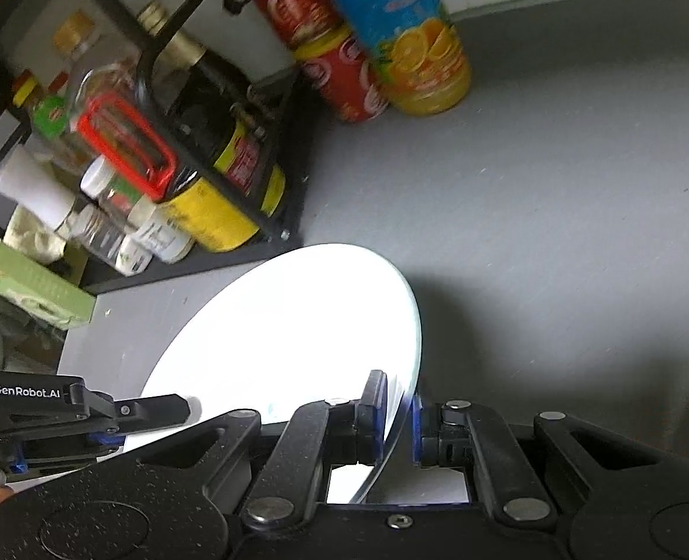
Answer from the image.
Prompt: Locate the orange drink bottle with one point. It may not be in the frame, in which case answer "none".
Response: <400, 13>

